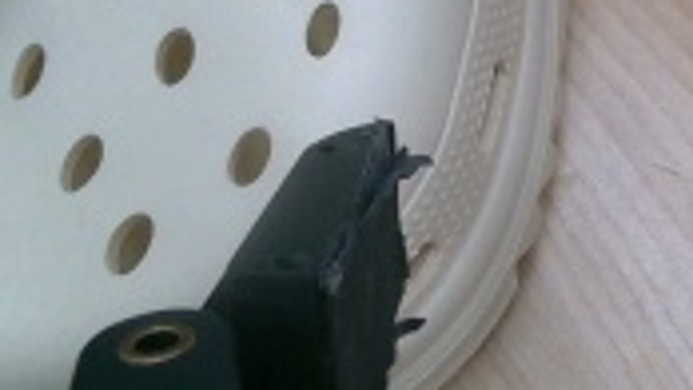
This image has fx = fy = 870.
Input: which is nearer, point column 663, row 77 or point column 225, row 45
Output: Point column 225, row 45.
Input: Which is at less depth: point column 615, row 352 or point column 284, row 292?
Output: Point column 284, row 292.
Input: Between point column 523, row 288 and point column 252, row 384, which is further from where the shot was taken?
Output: Point column 523, row 288.
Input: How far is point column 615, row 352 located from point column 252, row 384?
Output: 11.5 centimeters.
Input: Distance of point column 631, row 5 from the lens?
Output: 20.6 centimeters.
